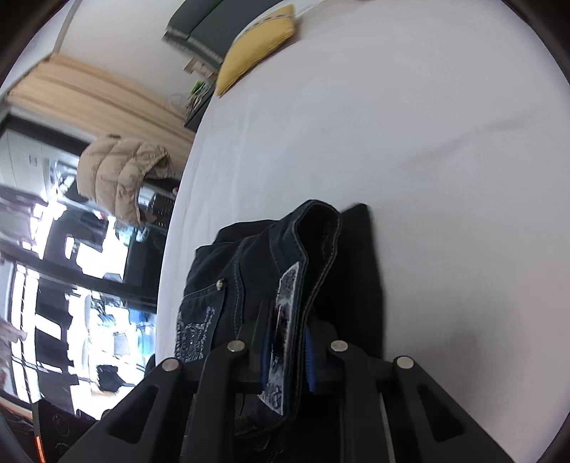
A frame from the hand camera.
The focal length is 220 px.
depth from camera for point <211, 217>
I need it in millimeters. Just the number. 375
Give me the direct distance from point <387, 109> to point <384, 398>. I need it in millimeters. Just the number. 257
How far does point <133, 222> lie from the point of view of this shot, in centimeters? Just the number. 111.2
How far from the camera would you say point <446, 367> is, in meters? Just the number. 0.098
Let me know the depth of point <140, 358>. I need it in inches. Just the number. 74.8
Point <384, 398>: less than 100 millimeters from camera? Yes.
